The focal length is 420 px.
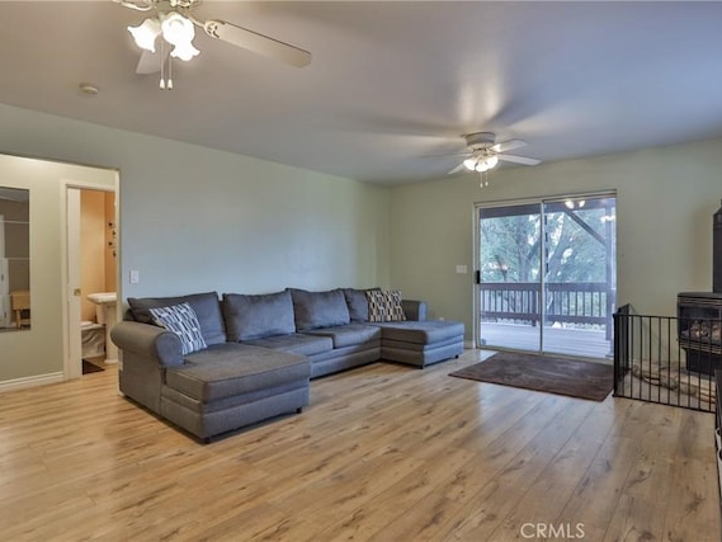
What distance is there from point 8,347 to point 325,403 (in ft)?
10.4

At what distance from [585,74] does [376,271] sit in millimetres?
4411

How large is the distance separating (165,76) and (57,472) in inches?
99.7

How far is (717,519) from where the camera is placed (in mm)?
1962

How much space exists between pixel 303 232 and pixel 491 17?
151 inches

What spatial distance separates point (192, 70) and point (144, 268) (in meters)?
2.06

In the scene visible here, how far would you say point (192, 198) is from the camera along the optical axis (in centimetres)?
441

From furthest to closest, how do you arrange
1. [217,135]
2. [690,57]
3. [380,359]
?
[380,359]
[217,135]
[690,57]

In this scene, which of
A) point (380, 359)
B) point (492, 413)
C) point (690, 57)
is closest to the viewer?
point (690, 57)

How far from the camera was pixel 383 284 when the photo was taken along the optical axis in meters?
6.97

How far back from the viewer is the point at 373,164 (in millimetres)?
5336

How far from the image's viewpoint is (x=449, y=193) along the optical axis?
626cm

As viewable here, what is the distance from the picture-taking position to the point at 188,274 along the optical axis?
437 centimetres

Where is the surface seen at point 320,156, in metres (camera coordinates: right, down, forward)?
(-0.48, -1.35, 4.96)

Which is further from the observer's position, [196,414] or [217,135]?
[217,135]

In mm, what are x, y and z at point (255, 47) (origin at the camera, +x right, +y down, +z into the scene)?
(-489, -1037, 1948)

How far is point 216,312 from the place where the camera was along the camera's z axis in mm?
4182

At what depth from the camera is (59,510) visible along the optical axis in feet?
6.83

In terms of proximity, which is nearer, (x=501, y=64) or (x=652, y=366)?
(x=501, y=64)

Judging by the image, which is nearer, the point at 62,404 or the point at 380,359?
the point at 62,404

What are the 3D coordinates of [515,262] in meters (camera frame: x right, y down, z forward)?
(2.15, -0.12, 5.81)

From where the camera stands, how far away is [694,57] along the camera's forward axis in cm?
256

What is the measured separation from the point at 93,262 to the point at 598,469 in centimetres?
614
